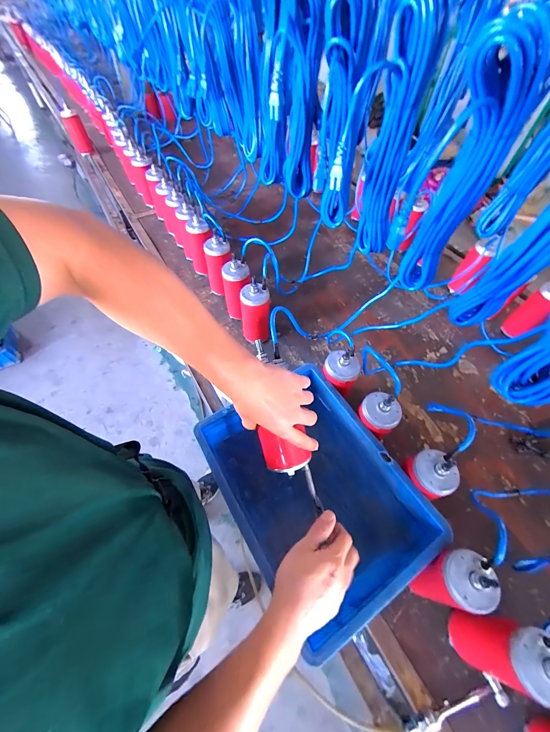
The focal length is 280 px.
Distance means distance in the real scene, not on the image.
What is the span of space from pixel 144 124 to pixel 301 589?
5.220 feet

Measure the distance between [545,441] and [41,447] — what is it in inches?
38.52

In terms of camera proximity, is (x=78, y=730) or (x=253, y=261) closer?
(x=78, y=730)

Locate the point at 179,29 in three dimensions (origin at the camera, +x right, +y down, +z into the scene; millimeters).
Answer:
(-256, -907, 753)

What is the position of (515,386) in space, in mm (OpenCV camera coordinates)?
(363, 30, 422)

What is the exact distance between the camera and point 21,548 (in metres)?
0.187

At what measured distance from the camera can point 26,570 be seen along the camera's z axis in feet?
0.606

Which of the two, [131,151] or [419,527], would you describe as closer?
[419,527]

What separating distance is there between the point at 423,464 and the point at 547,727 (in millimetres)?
410

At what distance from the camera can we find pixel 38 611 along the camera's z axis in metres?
0.179

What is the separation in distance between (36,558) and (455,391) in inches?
34.64

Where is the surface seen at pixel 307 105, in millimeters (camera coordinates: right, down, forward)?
(63, -505, 542)

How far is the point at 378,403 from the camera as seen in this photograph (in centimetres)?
54.6

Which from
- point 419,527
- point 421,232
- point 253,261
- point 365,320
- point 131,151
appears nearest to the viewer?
point 421,232

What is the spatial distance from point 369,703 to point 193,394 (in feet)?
4.576

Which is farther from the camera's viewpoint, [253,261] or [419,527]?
[253,261]

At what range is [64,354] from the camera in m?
1.593

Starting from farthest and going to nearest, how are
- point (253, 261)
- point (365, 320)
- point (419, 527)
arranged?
point (253, 261) → point (365, 320) → point (419, 527)

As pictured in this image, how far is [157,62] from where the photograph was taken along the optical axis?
0.988m

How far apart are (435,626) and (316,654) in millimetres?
263

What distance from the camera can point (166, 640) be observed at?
0.288 m

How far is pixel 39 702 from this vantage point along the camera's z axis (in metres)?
0.165

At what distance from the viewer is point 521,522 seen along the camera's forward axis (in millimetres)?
588
